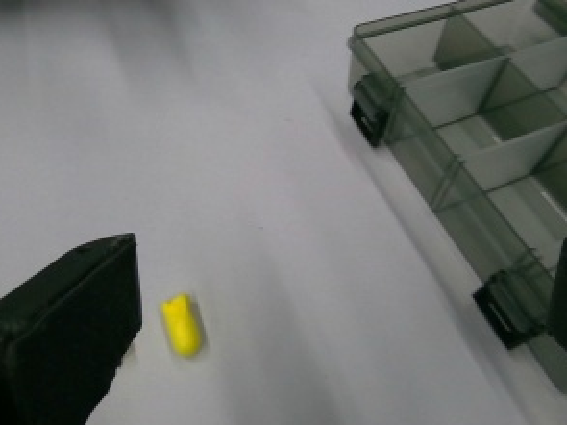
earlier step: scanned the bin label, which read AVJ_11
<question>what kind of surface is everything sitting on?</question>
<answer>a plain, pale surface</answer>
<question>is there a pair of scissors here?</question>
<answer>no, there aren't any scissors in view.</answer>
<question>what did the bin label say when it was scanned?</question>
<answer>AVJ_11</answer>
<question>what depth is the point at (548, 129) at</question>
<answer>181 mm.</answer>
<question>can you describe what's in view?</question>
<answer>a small yellow piece with a rounded end lies on a pale surface. to the right there's a see-through, grey-tinted plastic case with dividers and dark latches. dark gripper parts poke in at the edges.</answer>
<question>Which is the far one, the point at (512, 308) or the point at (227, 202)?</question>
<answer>The point at (227, 202).</answer>
